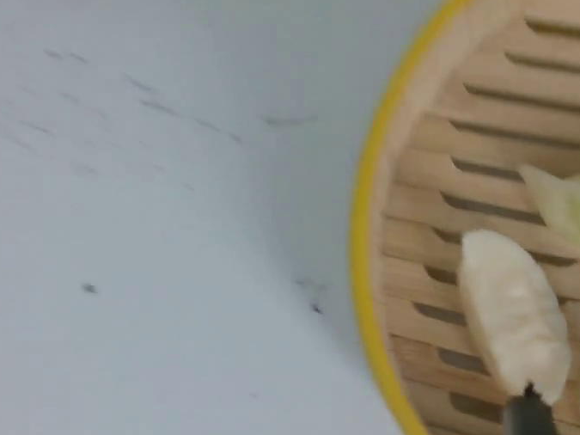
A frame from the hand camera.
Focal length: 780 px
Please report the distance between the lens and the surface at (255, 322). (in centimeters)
33.6 centimeters
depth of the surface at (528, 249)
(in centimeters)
28.0 centimeters
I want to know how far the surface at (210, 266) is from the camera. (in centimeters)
34.7 centimeters
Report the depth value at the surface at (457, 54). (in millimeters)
287 millimeters
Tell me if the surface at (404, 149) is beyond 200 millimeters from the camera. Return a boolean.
true
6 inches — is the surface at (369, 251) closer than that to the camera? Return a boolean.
false
